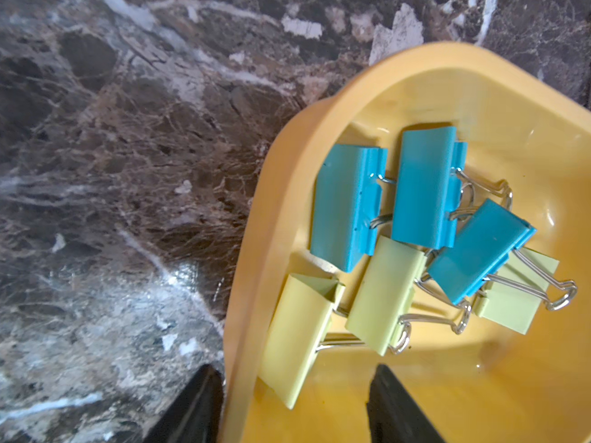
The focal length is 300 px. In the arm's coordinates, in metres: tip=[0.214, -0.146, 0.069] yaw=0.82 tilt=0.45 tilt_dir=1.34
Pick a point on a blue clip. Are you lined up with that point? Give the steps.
Blue clip: pixel (344, 233)
Spot straight below the gripper: (249, 289)
Gap right in the image ≈ 0.036 m
Gap up in the image ≈ 0.031 m
Image right, in the arm's axes = (cos(yaw), sin(yaw)) = (cos(0.82), sin(0.82)) = (0.682, 0.731)
Image up, in the arm's axes = (-sin(yaw), cos(yaw)) = (-0.731, 0.682)
Move = gap right × image right + gap up × image up = 0.036 × (0.682, 0.731) + 0.031 × (-0.731, 0.682) = (0.002, 0.047) m
Target = tip + move = (0.214, -0.146) + (0.002, 0.047) = (0.216, -0.099) m
Distance to move = √(0.002² + 0.047²) = 0.047 m
Lined up (within 0.02 m)? 0.047 ≥ 0.02, so no
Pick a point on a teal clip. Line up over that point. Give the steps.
Teal clip: pixel (431, 150)
Spot straight below the gripper: (249, 289)
Gap right in the image ≈ 0.076 m
Gap up in the image ≈ 0.062 m
Image right, in the arm's axes = (cos(yaw), sin(yaw)) = (cos(0.82), sin(0.82)) = (0.682, 0.731)
Image up, in the arm's axes = (-sin(yaw), cos(yaw)) = (-0.731, 0.682)
Move = gap right × image right + gap up × image up = 0.076 × (0.682, 0.731) + 0.062 × (-0.731, 0.682) = (0.007, 0.098) m
Target = tip + move = (0.214, -0.146) + (0.007, 0.098) = (0.221, -0.048) m
Distance to move = √(0.007² + 0.098²) = 0.098 m
Lined up to begin with (within 0.02 m)? 0.098 ≥ 0.02, so no
